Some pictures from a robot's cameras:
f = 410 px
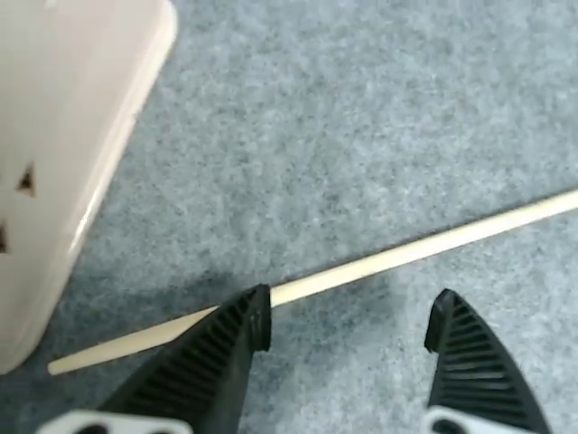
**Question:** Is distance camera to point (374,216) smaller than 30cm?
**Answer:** Yes

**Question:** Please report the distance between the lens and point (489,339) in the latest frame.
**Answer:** 9.4cm

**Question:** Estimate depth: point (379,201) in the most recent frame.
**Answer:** 13.9cm

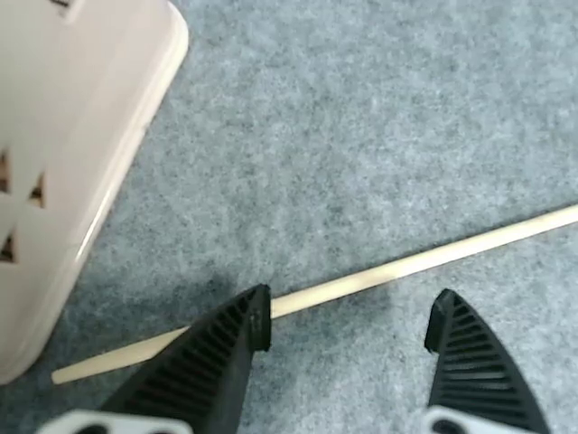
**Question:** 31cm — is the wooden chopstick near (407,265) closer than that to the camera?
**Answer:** Yes

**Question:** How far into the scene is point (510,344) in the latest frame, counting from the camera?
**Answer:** 13.8cm

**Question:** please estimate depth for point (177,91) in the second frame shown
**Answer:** 14.2cm

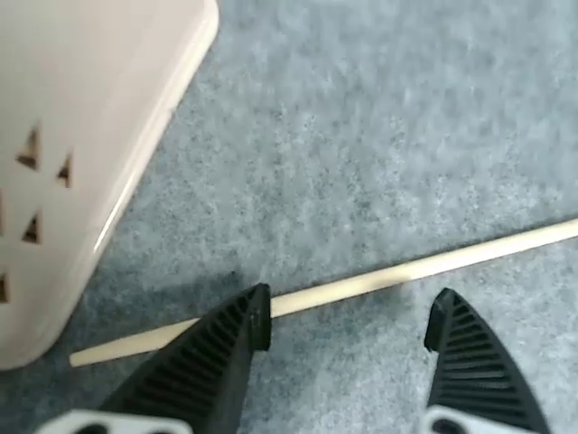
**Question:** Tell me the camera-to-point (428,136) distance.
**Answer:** 14.3cm

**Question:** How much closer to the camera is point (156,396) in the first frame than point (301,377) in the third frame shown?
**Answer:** 4.6cm

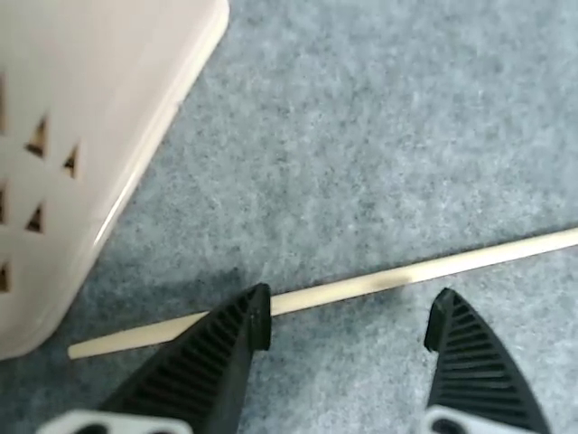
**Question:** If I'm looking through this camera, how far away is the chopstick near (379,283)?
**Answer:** 13.2cm

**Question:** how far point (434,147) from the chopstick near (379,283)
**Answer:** 5.1cm

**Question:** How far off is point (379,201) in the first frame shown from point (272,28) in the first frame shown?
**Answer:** 7.2cm

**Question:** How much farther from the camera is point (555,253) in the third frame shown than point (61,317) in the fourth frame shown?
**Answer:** 2.1cm

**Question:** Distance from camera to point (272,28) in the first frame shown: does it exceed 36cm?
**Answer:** No

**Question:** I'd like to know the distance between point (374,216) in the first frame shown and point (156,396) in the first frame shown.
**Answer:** 8.7cm

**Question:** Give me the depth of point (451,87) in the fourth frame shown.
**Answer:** 14.7cm

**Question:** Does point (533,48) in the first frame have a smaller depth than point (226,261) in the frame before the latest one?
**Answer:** No

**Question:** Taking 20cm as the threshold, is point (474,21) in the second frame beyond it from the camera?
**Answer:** No

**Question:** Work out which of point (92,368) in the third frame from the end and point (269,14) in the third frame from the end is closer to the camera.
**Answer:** Point (92,368) in the third frame from the end

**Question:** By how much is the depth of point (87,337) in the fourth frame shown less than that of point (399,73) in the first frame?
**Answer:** 2.9cm

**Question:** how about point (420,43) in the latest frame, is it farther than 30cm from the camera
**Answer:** No

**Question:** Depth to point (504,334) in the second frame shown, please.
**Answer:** 13.8cm

